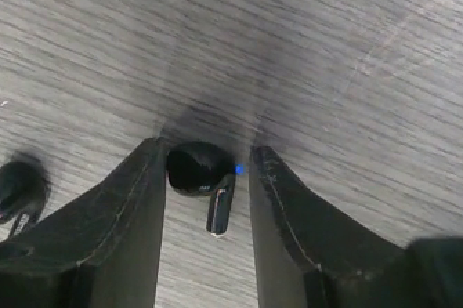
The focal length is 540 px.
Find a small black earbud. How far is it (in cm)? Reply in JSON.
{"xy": [17, 191], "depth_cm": 14.9}
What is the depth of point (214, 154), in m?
0.149
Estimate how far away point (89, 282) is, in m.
0.060
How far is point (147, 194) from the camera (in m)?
0.108
